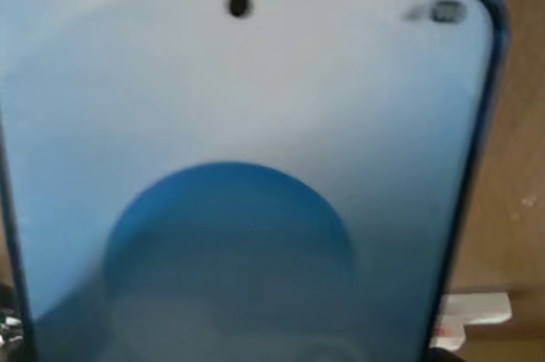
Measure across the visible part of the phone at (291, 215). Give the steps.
Physical span ~ 7.2 cm
Edge pixels: (2, 206), (459, 221)
Span in pixels = sqrt((459 - 2)**2 + (221 - 206)**2) = 457 px
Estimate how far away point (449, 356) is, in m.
0.09
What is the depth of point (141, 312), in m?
0.08
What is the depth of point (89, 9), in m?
0.06
